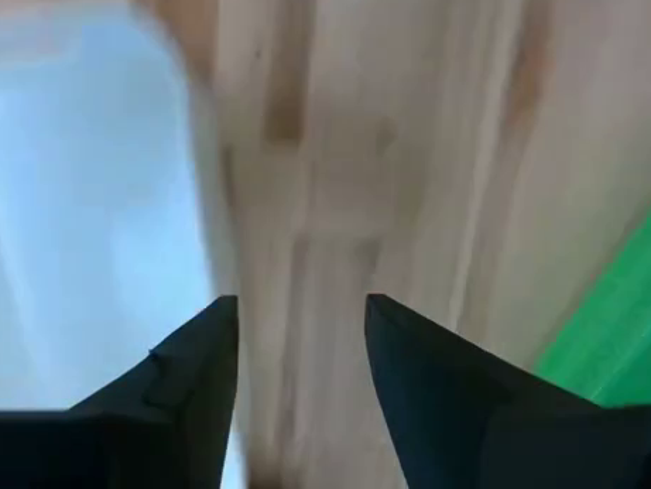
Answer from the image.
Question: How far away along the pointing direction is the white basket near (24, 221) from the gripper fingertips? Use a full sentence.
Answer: The gripper's remaining advance to be level with the white basket near (24, 221) is 13.7 cm.

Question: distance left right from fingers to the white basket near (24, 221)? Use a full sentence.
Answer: The left/right displacement of the white basket near (24, 221) relative to the tool tip is 14.1 cm to the left.

